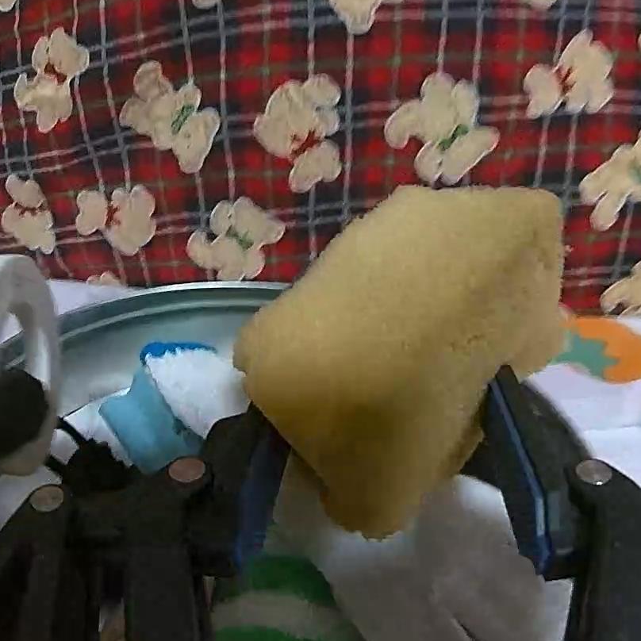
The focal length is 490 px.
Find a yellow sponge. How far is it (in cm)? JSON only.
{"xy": [370, 365], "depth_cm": 9.0}
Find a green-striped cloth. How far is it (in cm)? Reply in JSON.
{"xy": [268, 616], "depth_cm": 11.0}
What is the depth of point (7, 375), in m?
0.088
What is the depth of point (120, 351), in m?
0.237
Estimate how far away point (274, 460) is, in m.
0.091
